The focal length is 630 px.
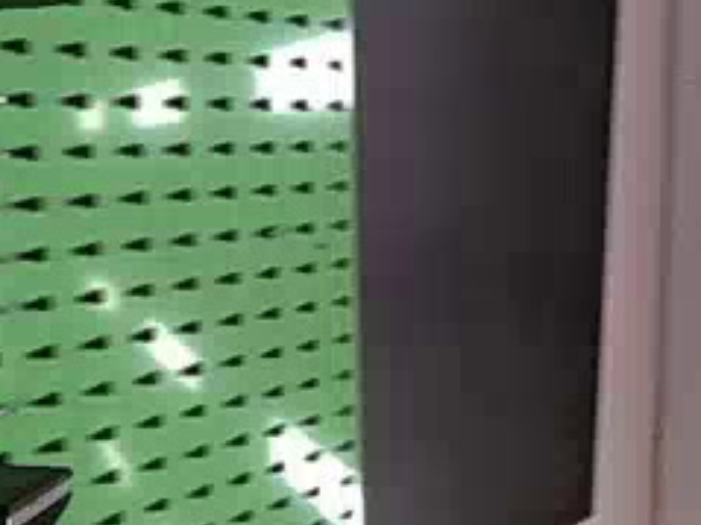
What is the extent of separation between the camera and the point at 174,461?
2.419ft

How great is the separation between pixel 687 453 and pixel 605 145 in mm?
737

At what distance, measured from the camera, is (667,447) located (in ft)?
4.681

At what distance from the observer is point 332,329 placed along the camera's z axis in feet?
2.705

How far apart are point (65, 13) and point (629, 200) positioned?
3.527ft

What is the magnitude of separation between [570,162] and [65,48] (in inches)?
32.49

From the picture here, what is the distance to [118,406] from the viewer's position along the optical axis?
0.695 meters

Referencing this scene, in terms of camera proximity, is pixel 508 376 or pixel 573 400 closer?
pixel 508 376

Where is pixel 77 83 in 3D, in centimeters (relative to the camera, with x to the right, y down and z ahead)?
(-26.8, -17.7, 62.5)

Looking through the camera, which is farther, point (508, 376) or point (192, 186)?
point (508, 376)

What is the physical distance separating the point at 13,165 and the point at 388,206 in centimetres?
48.9

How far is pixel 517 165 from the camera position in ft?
3.406

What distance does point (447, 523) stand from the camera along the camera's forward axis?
42.88 inches

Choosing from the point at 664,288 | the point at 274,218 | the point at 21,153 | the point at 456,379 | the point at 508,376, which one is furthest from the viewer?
the point at 664,288

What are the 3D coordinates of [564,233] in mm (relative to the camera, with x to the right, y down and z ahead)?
(386, -53, 1125)

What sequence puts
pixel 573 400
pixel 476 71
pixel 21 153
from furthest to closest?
pixel 573 400 → pixel 476 71 → pixel 21 153

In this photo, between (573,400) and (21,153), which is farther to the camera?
(573,400)

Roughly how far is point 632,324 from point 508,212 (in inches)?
19.24

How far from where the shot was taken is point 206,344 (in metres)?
0.738

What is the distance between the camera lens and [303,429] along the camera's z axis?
822mm

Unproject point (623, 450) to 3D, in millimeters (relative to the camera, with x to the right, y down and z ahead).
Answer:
(595, 409, 1372)

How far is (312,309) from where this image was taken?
816mm

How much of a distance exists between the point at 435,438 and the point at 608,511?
1.948ft
